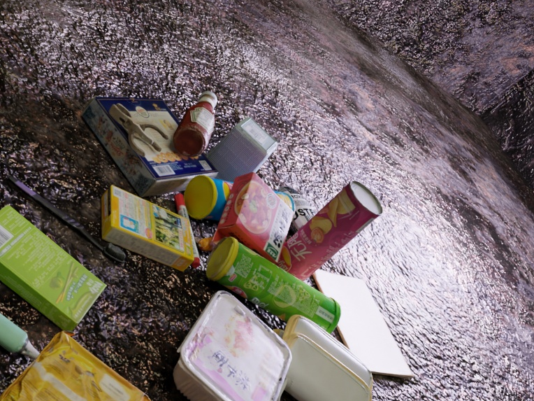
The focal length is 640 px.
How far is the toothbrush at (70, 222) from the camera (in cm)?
84.5
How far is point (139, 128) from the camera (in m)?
0.985
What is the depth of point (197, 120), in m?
1.088
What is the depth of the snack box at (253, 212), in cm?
101.7
